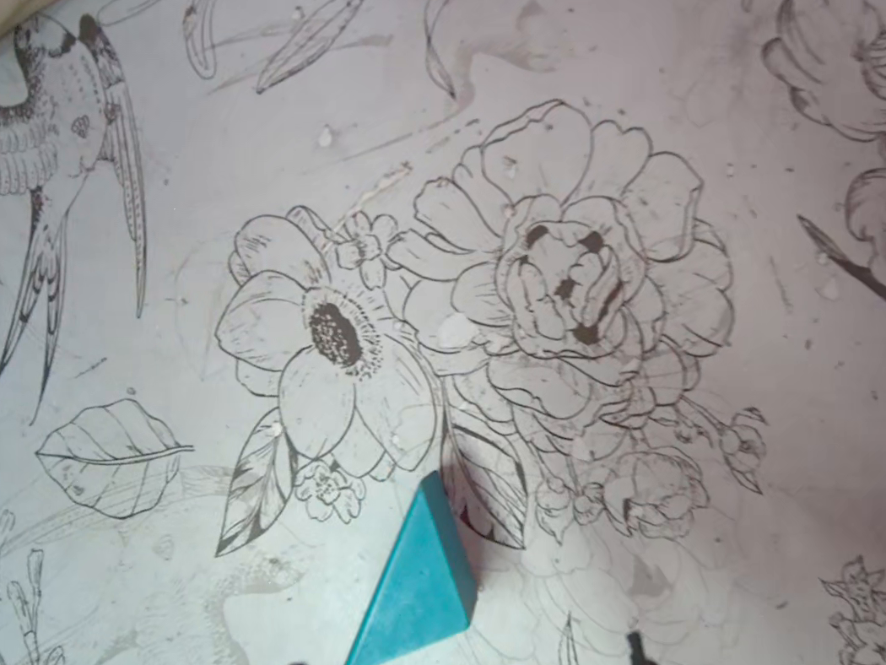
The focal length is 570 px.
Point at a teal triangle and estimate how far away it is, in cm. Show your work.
Location: (424, 597)
Opposite edges: (383, 571), (472, 608)
Size in the image = sqrt((472 - 383)^2 + (608 - 571)^2) = 96 px
True size ≈ 2.7 cm
Distance from the camera = focal length * true size / size in the image = 570 * 2.7 / 96 = 16.0 cm
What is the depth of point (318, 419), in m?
0.20
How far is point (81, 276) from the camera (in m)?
0.21
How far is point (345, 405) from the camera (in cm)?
19.7
